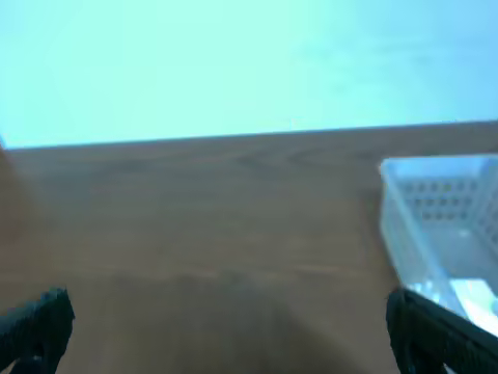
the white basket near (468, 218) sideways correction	0.28m to the right
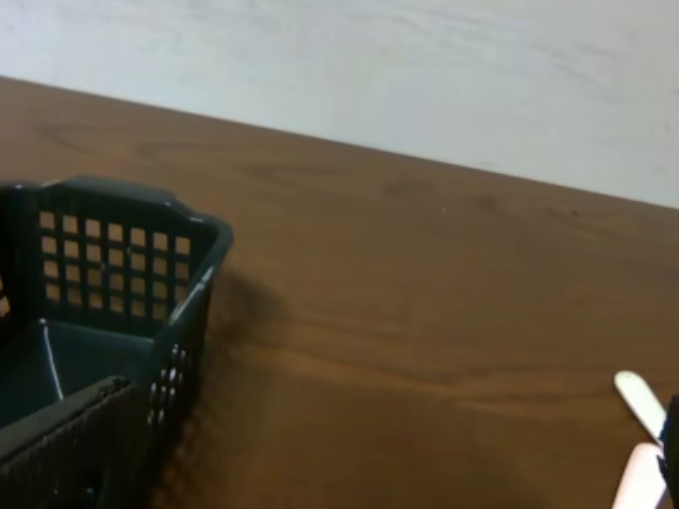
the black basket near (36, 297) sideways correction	0.20m to the left
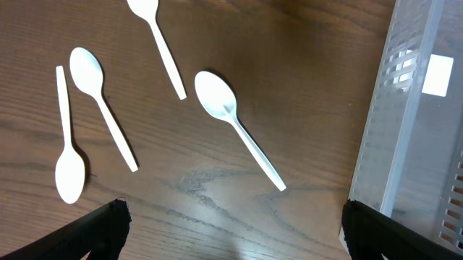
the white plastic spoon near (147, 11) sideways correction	0.10m to the left
